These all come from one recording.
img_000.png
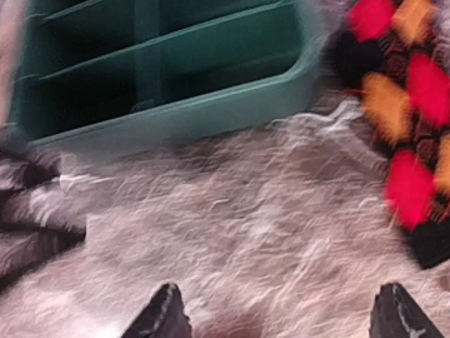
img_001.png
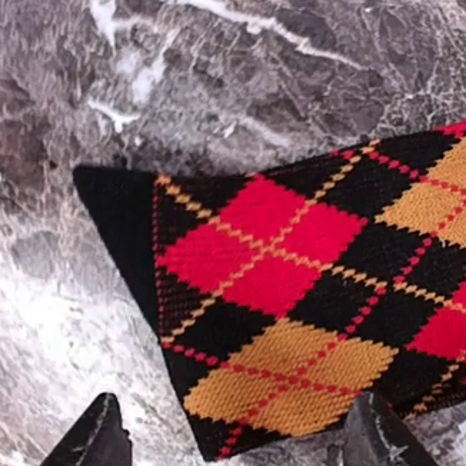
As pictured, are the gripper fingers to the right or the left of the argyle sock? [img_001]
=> left
